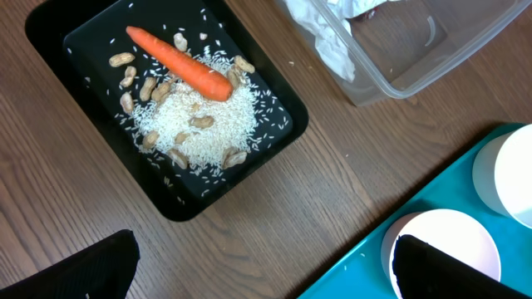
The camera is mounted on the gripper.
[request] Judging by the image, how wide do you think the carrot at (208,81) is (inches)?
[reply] About 1 in, judging by the image.
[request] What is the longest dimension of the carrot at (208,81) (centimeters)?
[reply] It measures roughly 13 cm.
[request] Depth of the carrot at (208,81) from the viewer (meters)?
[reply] Looks like 0.29 m.
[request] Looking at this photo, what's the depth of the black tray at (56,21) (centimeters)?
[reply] It's roughly 29 cm from the lens.
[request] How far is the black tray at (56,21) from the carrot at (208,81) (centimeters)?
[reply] I get 18 cm.
